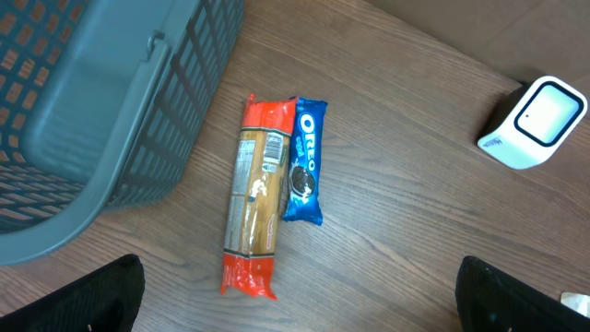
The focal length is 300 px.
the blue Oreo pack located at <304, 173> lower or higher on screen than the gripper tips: higher
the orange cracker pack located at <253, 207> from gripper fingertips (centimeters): 32.6
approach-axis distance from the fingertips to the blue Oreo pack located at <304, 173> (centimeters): 32.4
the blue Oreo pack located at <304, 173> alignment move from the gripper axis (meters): right by 0.012 and down by 0.133
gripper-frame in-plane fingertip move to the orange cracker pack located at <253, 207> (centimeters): left by 5.9 and down by 16.2
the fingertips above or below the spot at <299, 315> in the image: above
